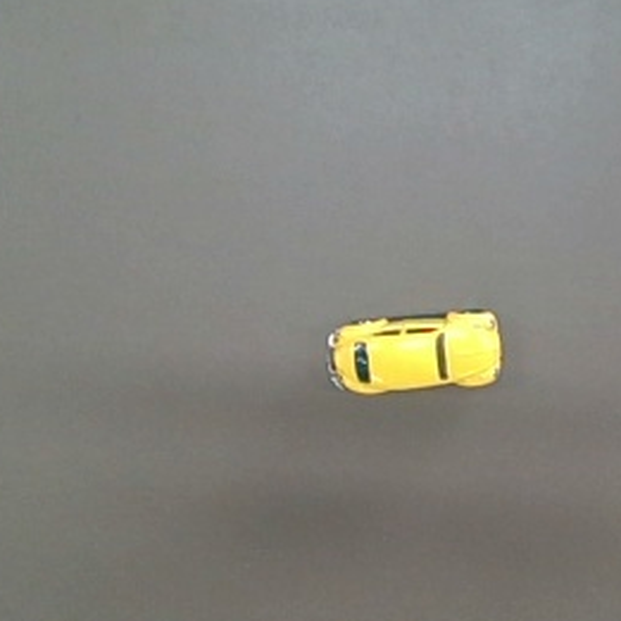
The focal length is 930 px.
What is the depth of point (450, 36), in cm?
56.9
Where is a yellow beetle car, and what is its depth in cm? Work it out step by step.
Location: (417, 350)
Edge pixels: (328, 358), (501, 346)
Size in the image = sqrt((501 - 328)^2 + (358 - 346)^2) = 173 px
Actual size ≈ 10.9 cm
Distance from the camera = focal length * actual size / size in the image = 930 * 10.9 / 173 = 58.6 cm
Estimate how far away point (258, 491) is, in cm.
61.7
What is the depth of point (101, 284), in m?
0.595
